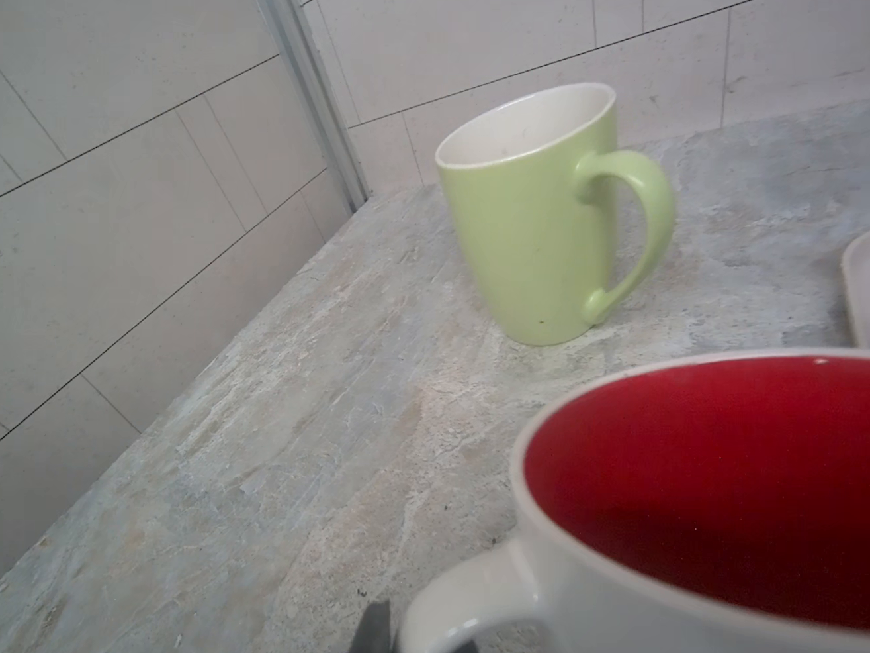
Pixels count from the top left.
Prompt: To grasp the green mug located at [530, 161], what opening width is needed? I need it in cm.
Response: 9 cm

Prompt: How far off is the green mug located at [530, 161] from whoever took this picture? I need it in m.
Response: 0.18 m

